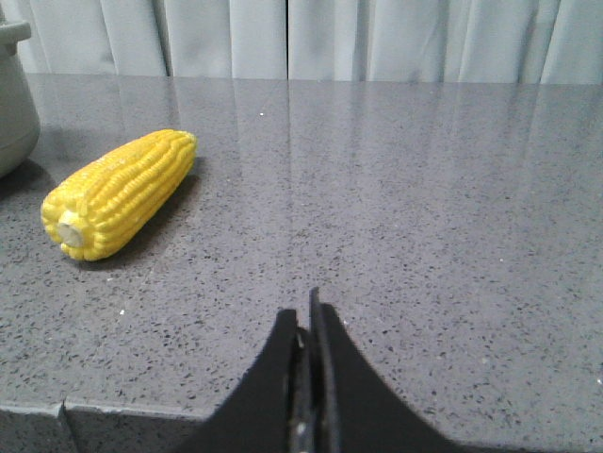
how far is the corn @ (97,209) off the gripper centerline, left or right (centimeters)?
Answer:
Left: 11.9 centimetres.
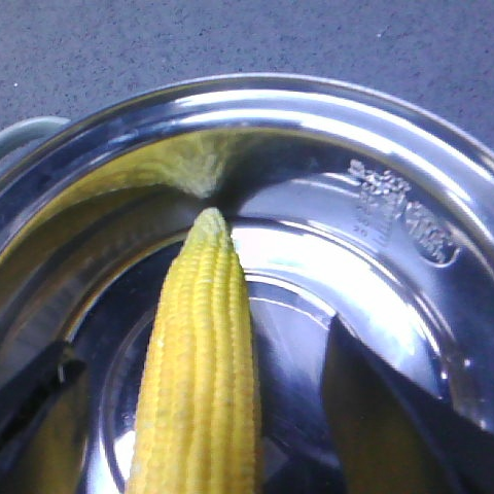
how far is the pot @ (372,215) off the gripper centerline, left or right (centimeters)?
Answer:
Right: 7.6 centimetres.
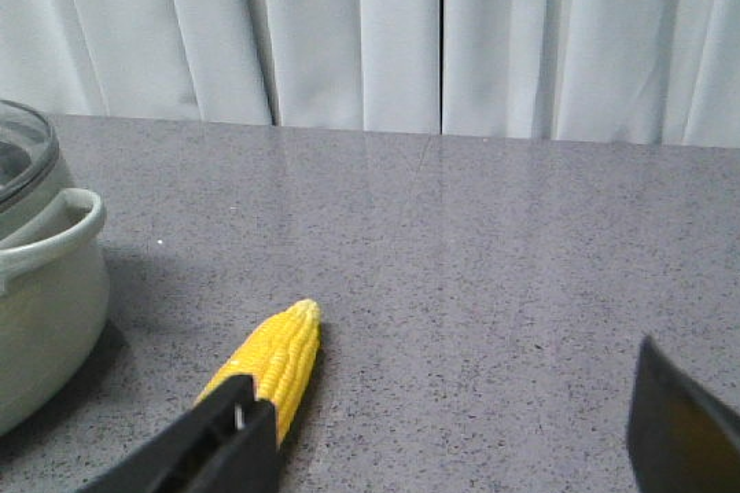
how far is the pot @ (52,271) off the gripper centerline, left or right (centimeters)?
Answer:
Left: 21.0 centimetres.
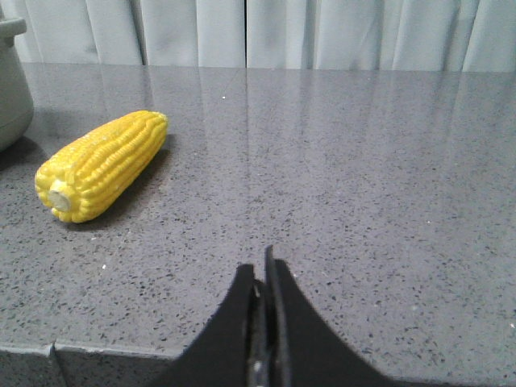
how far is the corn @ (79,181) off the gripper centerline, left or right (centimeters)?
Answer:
Left: 12.0 centimetres.
